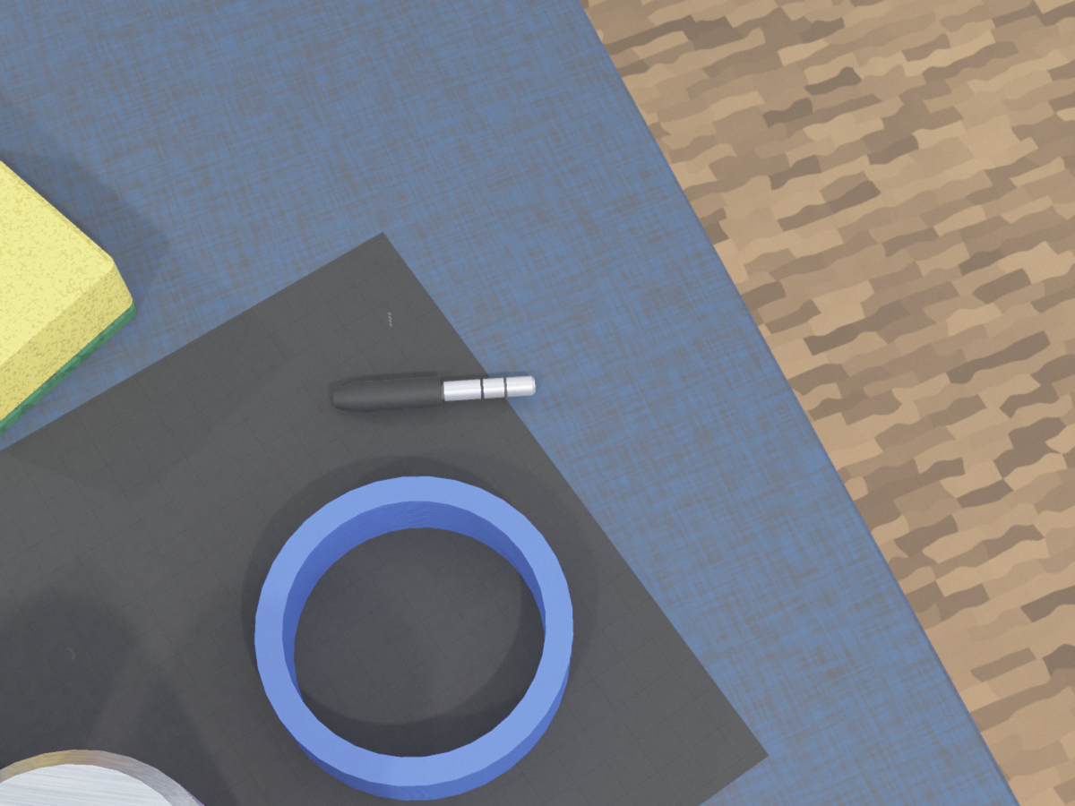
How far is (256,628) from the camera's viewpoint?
0.438 meters

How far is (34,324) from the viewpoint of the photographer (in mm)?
466

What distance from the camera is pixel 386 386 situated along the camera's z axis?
485mm

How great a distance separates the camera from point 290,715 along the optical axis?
428 mm

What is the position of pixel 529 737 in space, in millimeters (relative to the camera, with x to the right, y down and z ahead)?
(-2, 95, 431)

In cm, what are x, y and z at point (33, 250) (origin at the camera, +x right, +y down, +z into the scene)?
(-15.7, -4.8, 47.6)

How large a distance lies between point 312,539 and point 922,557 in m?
0.855

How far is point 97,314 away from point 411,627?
0.467 feet

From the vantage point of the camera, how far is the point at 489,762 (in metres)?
0.423

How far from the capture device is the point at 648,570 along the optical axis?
0.472 m

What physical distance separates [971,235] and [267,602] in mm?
1024

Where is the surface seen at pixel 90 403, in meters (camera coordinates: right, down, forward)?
(-0.145, 0.000, 0.493)

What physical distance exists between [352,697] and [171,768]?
5.6cm

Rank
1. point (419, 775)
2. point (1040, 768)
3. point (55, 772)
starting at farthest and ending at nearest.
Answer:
point (1040, 768), point (419, 775), point (55, 772)

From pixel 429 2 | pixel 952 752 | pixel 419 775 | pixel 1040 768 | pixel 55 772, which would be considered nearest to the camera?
pixel 55 772

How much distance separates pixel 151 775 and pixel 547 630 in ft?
0.442

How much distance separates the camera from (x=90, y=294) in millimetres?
476

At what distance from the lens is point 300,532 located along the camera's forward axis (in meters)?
0.450

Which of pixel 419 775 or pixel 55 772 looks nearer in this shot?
pixel 55 772

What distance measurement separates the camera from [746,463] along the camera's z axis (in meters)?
0.486

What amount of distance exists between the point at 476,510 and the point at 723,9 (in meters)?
1.075

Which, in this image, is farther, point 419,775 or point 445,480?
point 445,480

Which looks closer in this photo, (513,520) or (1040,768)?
(513,520)
